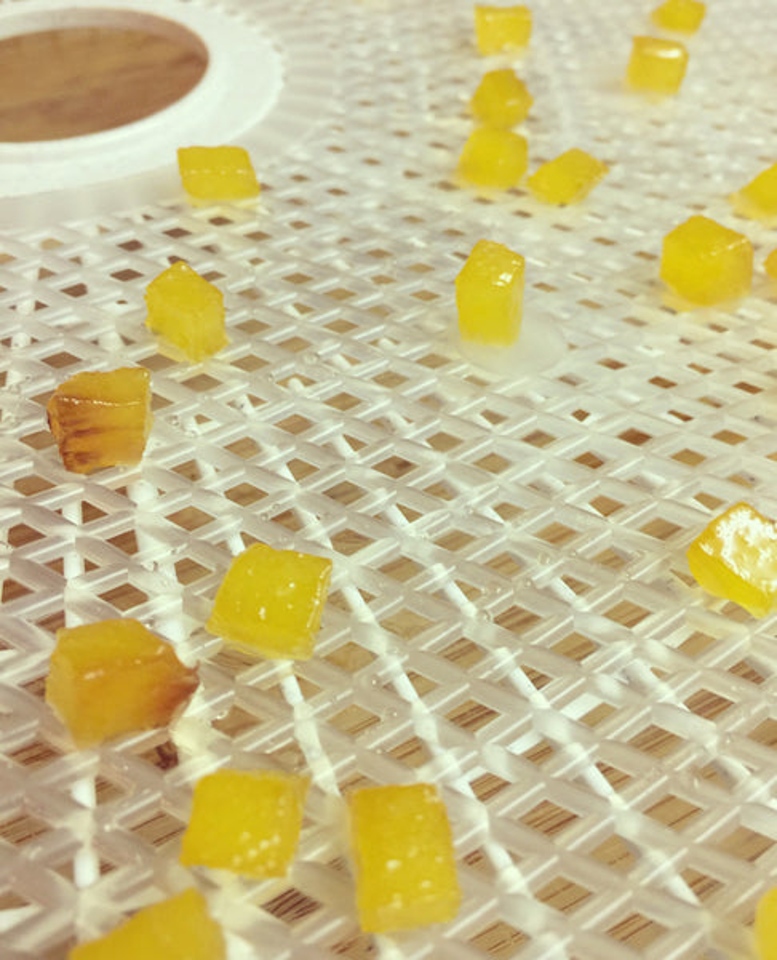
Figure out whether the browned candied fruit piece near (101,418) or the glossy translucent cube near (402,858) is nearer the camera.
the glossy translucent cube
What distance separates the yellow candied fruit cube near (115,680) from the camera? Round it.
16 centimeters
What distance is the candied peach cube near (162,933) from the camera at? Round it.
14 centimeters
What's the 3D distance the candied peach cube near (162,933) to the browned candied fruit piece near (101,418)? Round it.
7 centimeters
